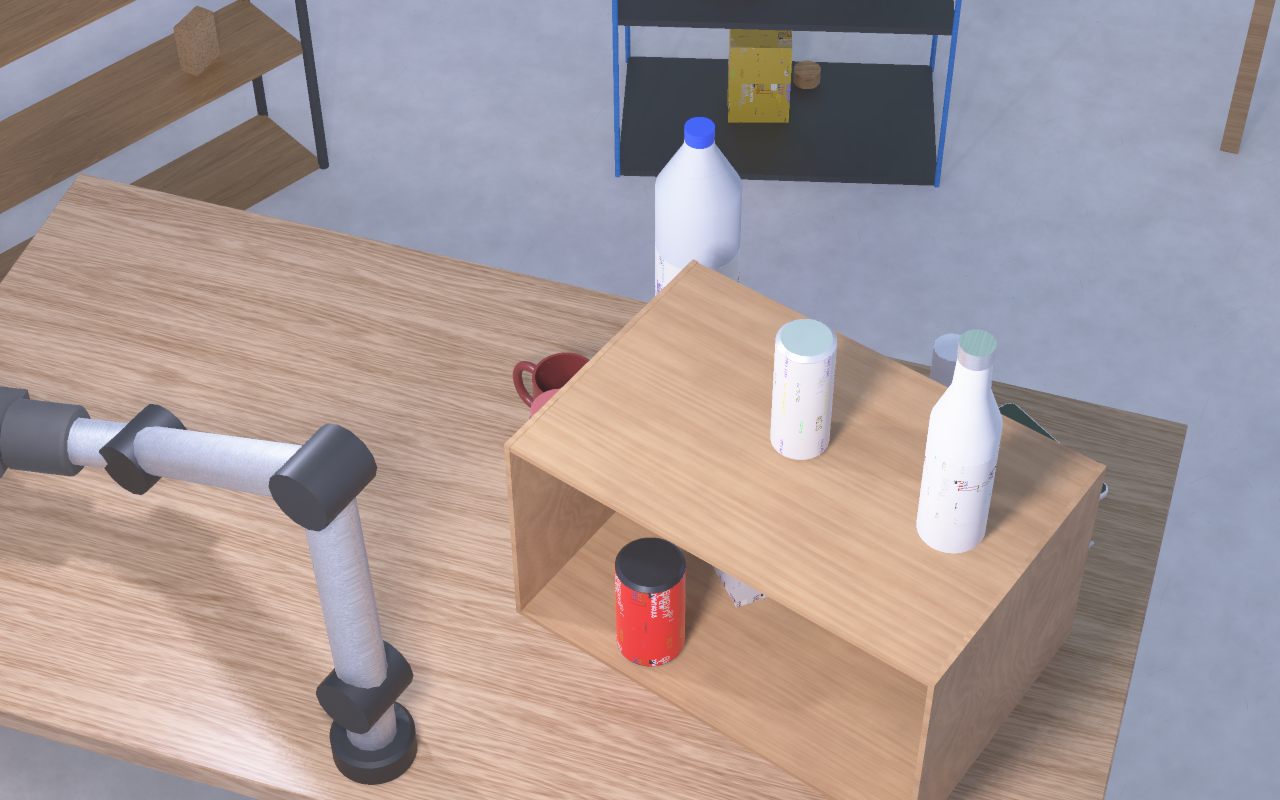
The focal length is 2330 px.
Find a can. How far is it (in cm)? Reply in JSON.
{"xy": [650, 601], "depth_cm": 214.9}
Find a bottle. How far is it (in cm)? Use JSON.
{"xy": [961, 451], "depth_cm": 191.2}
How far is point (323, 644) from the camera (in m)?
2.255
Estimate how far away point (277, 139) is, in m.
3.860
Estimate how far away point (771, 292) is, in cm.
362.3
